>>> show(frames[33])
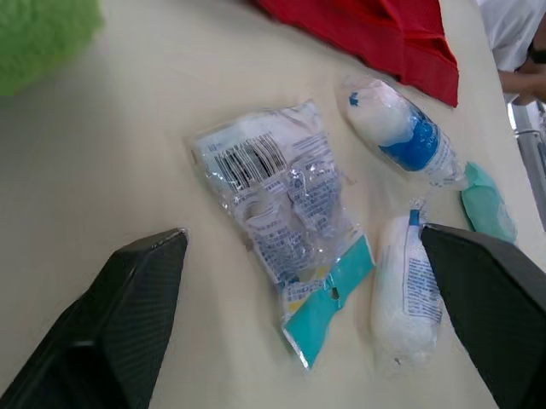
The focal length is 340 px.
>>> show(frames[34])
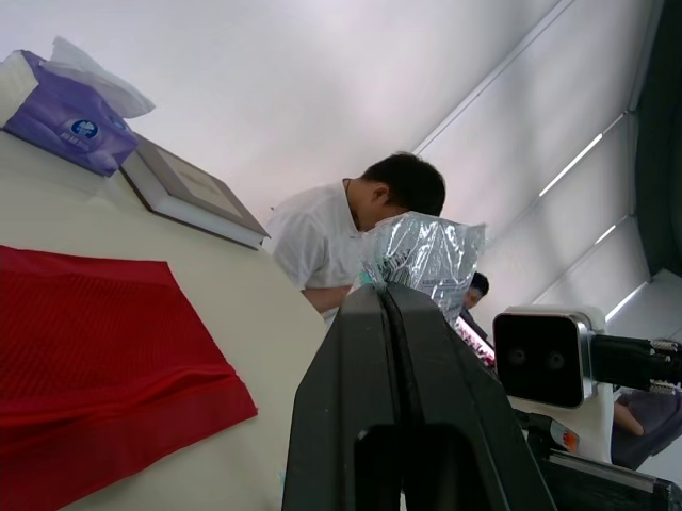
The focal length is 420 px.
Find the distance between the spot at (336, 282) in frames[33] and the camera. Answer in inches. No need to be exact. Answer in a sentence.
Judging by eye, the spot at (336, 282) in frames[33] is 5 inches from the camera.
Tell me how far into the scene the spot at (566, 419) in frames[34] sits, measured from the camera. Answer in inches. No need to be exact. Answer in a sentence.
The camera is separated from the spot at (566, 419) in frames[34] by 7 inches.
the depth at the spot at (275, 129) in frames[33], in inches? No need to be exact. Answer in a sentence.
The scene depth at the spot at (275, 129) in frames[33] is 5 inches.
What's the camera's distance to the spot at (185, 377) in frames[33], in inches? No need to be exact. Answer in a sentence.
Relative to the camera, the spot at (185, 377) in frames[33] sits at a depth of 4 inches.
